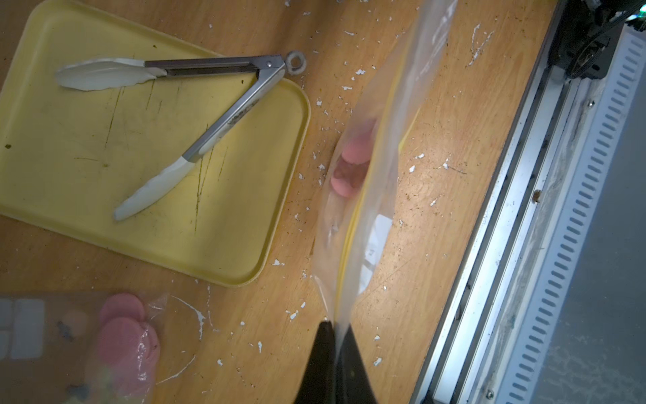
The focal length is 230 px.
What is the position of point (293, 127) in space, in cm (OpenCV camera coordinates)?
(-4.2, -8.3, 26.2)

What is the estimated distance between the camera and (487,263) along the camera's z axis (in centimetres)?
27.9

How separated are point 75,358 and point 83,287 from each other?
67 millimetres

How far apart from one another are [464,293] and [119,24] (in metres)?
0.50

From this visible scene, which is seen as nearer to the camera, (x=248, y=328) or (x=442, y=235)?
(x=248, y=328)

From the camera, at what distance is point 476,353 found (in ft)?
0.89

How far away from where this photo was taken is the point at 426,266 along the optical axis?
10.70 inches

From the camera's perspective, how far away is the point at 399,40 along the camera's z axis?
27.9 centimetres

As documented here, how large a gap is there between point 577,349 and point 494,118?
0.29 metres

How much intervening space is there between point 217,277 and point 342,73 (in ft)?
0.86

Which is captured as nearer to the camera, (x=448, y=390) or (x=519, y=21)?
(x=448, y=390)

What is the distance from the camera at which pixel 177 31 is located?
0.26 metres

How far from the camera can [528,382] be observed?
274 millimetres

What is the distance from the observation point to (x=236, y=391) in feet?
0.81

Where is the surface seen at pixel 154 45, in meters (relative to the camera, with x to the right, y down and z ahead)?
(-0.197, -0.167, 0.254)

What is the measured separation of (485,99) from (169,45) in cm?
38.2

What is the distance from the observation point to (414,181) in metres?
0.28

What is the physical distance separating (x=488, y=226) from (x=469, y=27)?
23.8 cm

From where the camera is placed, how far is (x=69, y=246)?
0.24 m

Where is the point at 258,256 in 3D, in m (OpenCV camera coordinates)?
(-0.079, 0.055, 0.253)

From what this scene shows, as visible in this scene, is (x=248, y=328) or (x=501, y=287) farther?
(x=501, y=287)
